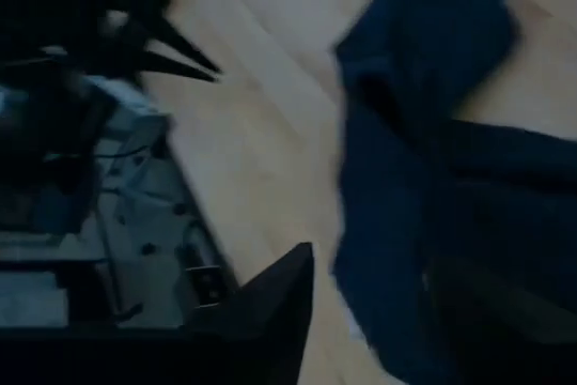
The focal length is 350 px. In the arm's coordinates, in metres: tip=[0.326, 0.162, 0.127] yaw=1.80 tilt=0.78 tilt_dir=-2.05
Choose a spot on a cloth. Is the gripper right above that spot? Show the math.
Cloth: at (551, 208)
Spot straight below the gripper: (487, 243)
Error right in the picture ~ 0.037 m
Error up in the picture ~ 0.021 m
Picture right, in the arm's axes = (cos(yaw), sin(yaw)) = (cos(1.80), sin(1.80)) = (-0.227, 0.974)
Picture up, in the arm's axes = (-sin(yaw), cos(yaw)) = (-0.974, -0.227)
Move = error right * picture right + error up * picture up = 0.037 * (-0.227, 0.974) + 0.021 * (-0.974, -0.227) = (-0.029, 0.031) m
New position = tip + move = (0.326, 0.162) + (-0.029, 0.031) = (0.297, 0.193) m
Length of the move = sqrt((-0.029)**2 + 0.031**2) = 0.042 m
Lined up (within 0.02 m)? 0.042 >= 0.02, so no
